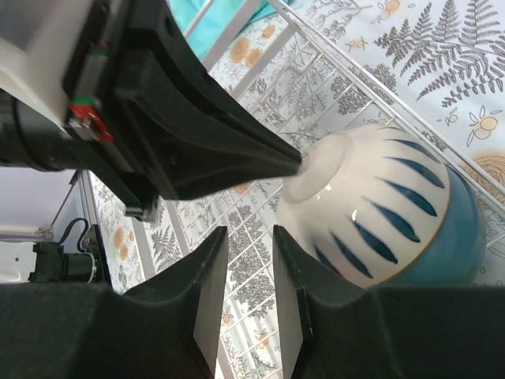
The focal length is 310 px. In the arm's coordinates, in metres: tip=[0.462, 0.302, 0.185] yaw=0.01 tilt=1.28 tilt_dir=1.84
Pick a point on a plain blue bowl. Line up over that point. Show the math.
Plain blue bowl: pixel (462, 237)
Where the gripper would land: (375, 259)
Offset right in the picture ≈ 0.076 m
Offset up in the picture ≈ 0.000 m
Picture right, in the arm's axes = (cos(yaw), sin(yaw)) = (cos(0.01), sin(0.01)) = (1.000, 0.010)
Picture up, in the arm's axes = (-sin(yaw), cos(yaw)) = (-0.010, 1.000)
Move = offset right · picture right + offset up · picture up = 0.076 · (1.000, 0.010) + 0.000 · (-0.010, 1.000) = (0.076, 0.001) m
Target = tip + move = (0.462, 0.302) + (0.076, 0.001) = (0.538, 0.303) m
Length of the move = √(0.076² + 0.001²) = 0.076 m
Lined up to begin with (within 0.02 m)? 0.076 ≥ 0.02, so no
